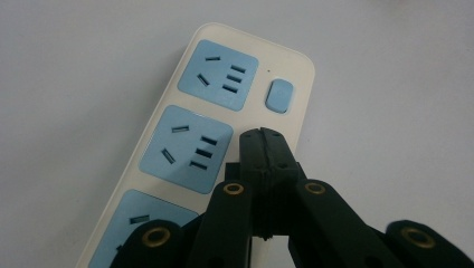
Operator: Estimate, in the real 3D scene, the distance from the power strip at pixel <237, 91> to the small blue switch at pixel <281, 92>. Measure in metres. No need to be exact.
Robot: About 0.02 m.
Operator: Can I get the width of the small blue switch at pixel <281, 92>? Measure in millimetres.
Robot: About 12 mm.
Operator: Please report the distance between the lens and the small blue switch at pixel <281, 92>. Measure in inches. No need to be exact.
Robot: About 5 in.
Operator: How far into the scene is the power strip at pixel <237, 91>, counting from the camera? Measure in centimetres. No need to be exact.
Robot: About 12 cm.
